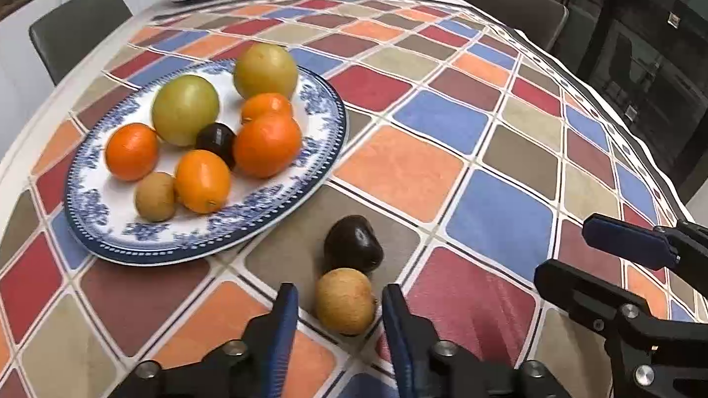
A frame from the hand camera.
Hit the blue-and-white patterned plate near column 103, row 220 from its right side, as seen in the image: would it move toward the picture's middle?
no

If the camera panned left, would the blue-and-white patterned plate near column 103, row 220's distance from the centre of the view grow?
no

